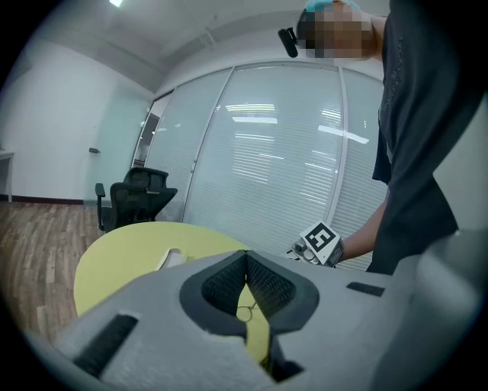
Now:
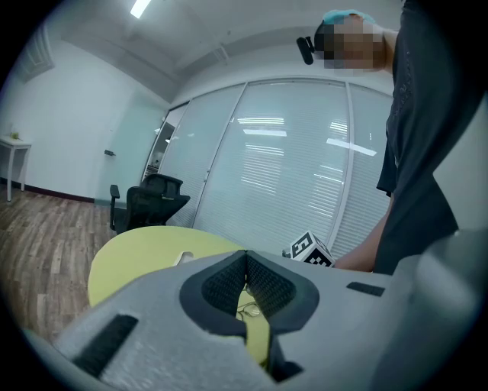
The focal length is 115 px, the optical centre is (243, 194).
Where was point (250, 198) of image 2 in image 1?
[240, 188]
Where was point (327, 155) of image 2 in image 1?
[320, 142]
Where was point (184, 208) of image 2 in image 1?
[172, 202]
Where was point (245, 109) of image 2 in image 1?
[232, 95]
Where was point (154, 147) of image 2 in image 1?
[140, 140]
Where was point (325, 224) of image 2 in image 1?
[320, 212]
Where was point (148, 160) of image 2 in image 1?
[134, 155]
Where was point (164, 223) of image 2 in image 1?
[153, 219]
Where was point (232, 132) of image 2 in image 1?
[219, 120]
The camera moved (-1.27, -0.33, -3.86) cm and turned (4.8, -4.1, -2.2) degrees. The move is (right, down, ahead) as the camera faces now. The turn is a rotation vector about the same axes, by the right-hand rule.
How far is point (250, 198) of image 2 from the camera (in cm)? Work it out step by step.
In image 1: (240, 188)
Lens distortion: small
Corrected for the turn = (240, 188) rotated by (-4.8, 4.1, 2.2) degrees = (248, 198)
Disparity in x = 248 - 250 = -2 px, too small to triangulate
Depth ~ 86.7 cm
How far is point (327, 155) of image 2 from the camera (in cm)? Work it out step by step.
In image 1: (320, 142)
Lens distortion: too large to triangulate
Depth ~ 67.4 cm
